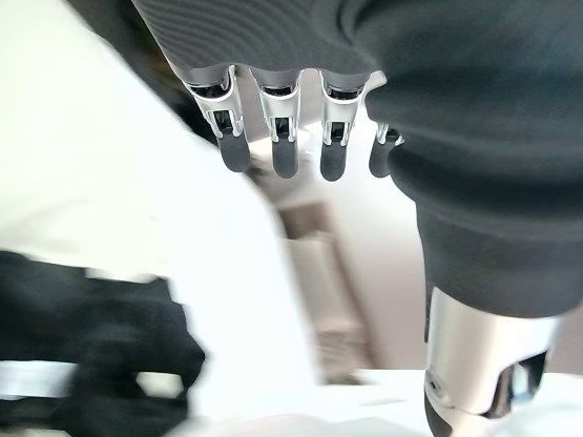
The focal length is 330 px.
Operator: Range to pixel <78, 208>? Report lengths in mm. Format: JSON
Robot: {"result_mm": 449}
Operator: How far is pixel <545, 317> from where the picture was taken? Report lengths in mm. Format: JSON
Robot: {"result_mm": 65}
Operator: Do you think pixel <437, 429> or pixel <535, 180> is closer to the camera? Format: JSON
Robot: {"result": "pixel <535, 180>"}
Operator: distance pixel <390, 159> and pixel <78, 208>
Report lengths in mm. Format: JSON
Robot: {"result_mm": 483}
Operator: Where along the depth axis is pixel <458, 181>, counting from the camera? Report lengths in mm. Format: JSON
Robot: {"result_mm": 60}
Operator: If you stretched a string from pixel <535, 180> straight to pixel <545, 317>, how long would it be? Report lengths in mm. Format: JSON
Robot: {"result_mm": 32}
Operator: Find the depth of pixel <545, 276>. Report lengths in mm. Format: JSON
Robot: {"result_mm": 61}
